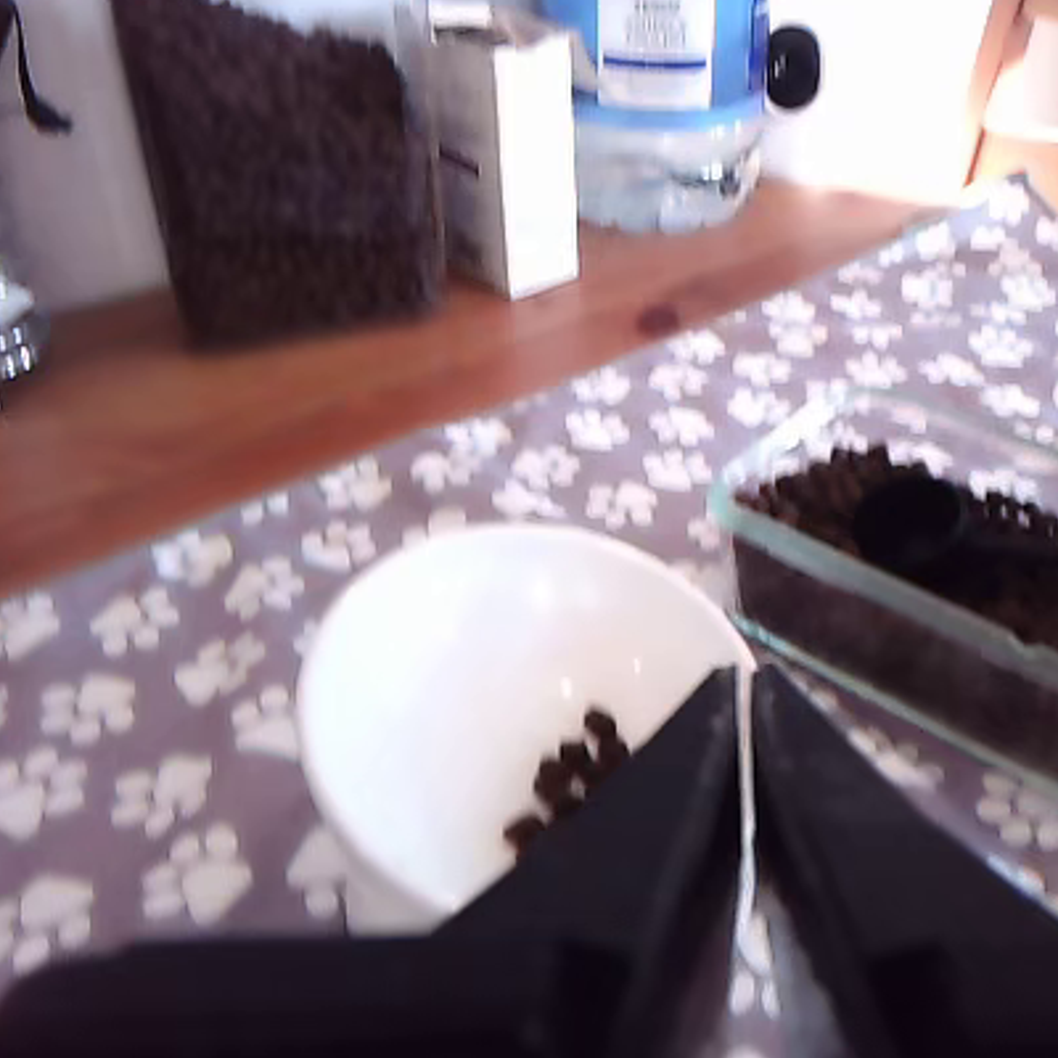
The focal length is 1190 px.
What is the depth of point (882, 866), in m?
0.09
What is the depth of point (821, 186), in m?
0.89
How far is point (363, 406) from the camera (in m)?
0.60
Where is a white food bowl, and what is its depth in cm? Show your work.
Location: (469, 646)
Endpoints: (370, 569), (536, 768)
Span in pixels = sqrt((536 - 370)^2 + (768 - 569)^2) = 259 px
True span: about 7.5 cm
Distance = focal length * true span / span in pixels = 1190 * 7.5 / 259 = 34.5 cm
